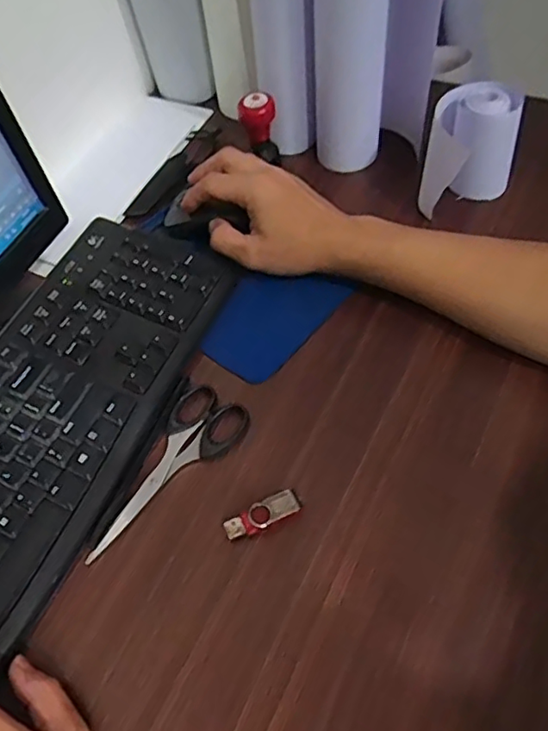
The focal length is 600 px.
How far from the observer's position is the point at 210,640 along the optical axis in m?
0.372

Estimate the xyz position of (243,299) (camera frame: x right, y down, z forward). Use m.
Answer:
(-0.027, -0.056, 0.516)

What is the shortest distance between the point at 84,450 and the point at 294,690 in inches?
8.39

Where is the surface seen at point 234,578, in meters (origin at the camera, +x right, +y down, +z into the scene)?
(-0.026, 0.140, 0.389)

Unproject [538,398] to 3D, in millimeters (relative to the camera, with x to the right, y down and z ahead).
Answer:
(195, 25, 456)

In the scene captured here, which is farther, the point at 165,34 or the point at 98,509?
the point at 165,34

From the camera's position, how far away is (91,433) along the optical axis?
434 millimetres

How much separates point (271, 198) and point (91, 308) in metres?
0.172

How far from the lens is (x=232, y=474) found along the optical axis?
433mm

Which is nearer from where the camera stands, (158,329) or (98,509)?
(98,509)

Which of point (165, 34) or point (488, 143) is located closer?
point (488, 143)

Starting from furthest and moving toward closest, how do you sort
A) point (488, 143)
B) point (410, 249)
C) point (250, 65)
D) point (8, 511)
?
point (250, 65) → point (488, 143) → point (410, 249) → point (8, 511)

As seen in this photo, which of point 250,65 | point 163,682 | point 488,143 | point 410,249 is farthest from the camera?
point 250,65

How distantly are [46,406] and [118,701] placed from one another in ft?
0.692

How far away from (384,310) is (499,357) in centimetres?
9.5

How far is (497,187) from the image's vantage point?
0.572m

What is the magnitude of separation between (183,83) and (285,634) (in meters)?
0.588

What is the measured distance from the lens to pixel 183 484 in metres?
0.427

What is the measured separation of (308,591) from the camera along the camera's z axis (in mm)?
385

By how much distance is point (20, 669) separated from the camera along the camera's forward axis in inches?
13.64

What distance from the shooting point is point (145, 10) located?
0.631 metres

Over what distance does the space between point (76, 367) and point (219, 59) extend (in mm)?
371

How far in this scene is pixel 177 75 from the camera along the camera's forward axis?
0.681 meters
